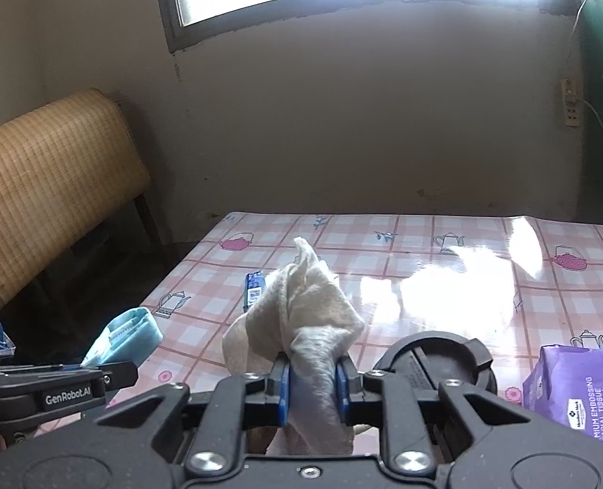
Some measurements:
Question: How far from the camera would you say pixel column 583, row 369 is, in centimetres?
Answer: 20.6 centimetres

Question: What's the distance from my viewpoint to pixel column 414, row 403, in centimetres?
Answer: 7.5 centimetres

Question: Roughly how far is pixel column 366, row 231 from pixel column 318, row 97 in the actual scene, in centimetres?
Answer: 68.3 centimetres

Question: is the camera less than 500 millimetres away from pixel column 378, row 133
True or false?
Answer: false

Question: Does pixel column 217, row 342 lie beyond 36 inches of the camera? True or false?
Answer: false

